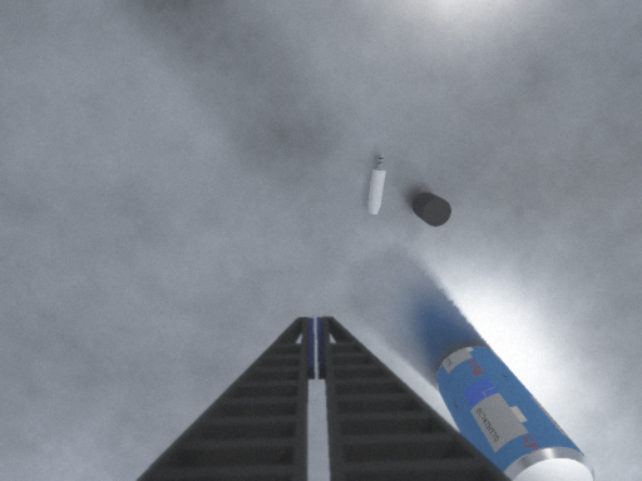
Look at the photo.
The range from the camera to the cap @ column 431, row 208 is 28.0cm.
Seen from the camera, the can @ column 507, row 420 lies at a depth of 26.4cm.
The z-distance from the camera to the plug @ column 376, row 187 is 29.0cm.
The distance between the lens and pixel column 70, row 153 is 28.1cm.
